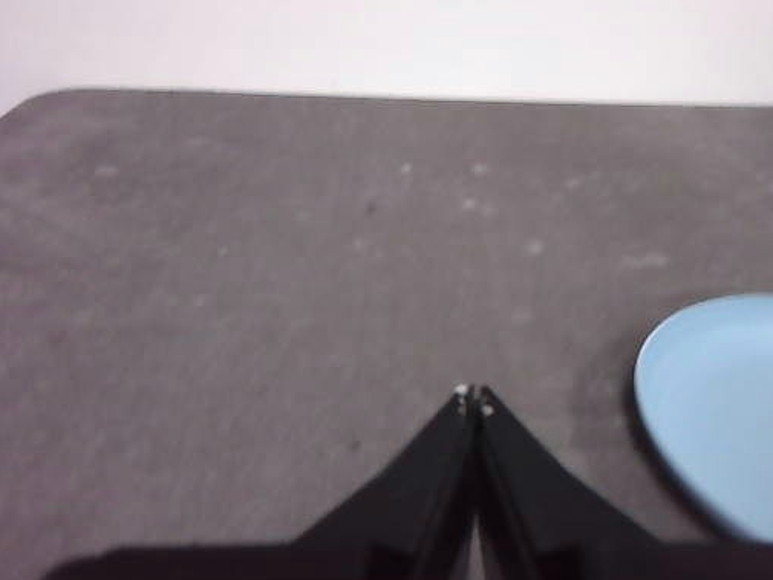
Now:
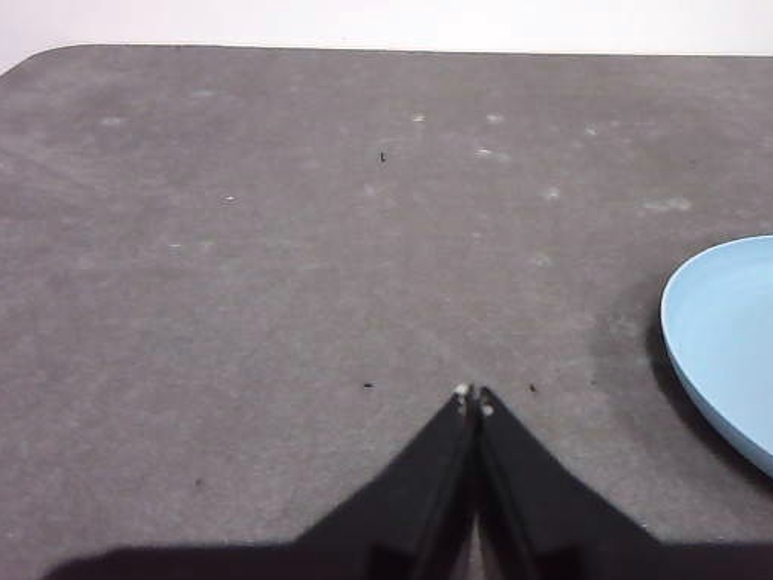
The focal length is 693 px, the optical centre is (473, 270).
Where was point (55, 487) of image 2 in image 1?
[55, 551]
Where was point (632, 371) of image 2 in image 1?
[609, 431]
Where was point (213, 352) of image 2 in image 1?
[207, 412]
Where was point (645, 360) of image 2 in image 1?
[620, 421]
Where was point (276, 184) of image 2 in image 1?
[268, 237]
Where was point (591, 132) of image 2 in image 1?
[573, 184]
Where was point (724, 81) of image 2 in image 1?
[701, 132]
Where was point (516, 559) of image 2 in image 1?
on the gripper
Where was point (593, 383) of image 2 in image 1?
[571, 443]
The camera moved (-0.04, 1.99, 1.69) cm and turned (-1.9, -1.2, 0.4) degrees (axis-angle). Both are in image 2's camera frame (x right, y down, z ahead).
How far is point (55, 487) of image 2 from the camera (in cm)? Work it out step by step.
In image 1: (55, 551)
Lens distortion: small
Corrected for the turn = (55, 551) rotated by (1.9, 1.2, -0.4) degrees = (82, 524)
Disparity in y = 524 - 487 = 37 px
Pixels from centre = 524 - 270 = 254 px
Depth = (focal length * move down - pixels from centre * move ahead) / disparity = (693 * 1.99 - 254 * 1.69) / 37 = (1379.07 - 429.26) / 37 = 949.81 / 37 = 25.7 cm
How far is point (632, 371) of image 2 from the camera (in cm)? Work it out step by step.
In image 1: (609, 431)
Lens distortion: small
Corrected for the turn = (609, 431) rotated by (1.9, 1.2, -0.4) degrees = (624, 407)
Disparity in y = 407 - 371 = 36 px
Pixels from centre = 407 - 270 = 137 px
Depth = (focal length * move down - pixels from centre * move ahead) / disparity = (693 * 1.99 - 137 * 1.69) / 36 = (1379.07 - 231.53) / 36 = 1147.54 / 36 = 31.9 cm
